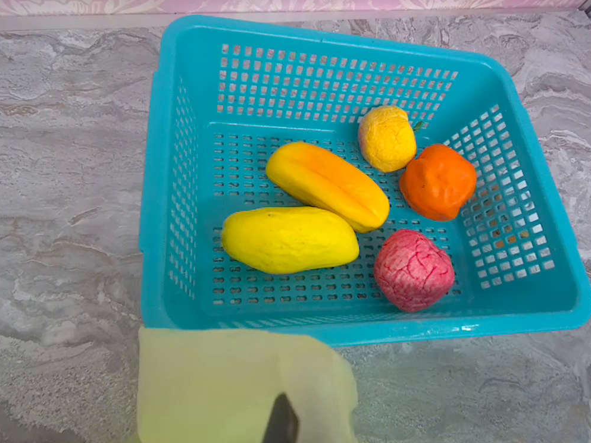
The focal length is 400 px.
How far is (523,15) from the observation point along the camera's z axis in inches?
25.25

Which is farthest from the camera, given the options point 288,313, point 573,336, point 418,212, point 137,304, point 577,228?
point 577,228

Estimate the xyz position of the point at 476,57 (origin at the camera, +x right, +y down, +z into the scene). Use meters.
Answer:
(0.190, -0.162, 0.408)

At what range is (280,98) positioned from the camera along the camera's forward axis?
41.3cm

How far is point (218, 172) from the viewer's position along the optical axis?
407mm

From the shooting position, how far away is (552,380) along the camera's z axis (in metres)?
0.419

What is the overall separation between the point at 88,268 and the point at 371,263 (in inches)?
10.29

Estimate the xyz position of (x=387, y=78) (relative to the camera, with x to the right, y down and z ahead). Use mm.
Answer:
(96, -142, 410)

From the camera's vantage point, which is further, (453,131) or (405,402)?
(453,131)

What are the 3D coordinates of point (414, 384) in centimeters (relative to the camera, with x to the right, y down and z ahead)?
(11.0, 13.9, 38.4)

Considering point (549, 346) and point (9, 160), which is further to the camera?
point (549, 346)

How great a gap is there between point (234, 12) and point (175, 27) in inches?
8.27

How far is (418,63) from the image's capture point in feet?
1.312

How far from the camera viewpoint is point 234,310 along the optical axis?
365mm

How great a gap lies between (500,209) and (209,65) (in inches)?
12.53

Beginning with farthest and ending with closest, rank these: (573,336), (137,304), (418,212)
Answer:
(573,336) > (418,212) > (137,304)

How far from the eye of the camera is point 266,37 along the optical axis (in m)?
0.355

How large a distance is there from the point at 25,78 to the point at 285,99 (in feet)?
0.861

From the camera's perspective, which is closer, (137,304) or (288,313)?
(137,304)

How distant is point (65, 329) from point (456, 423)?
0.346m

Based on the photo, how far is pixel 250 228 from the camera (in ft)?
1.125

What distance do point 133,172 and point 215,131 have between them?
9.1 cm

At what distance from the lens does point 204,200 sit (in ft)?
1.277
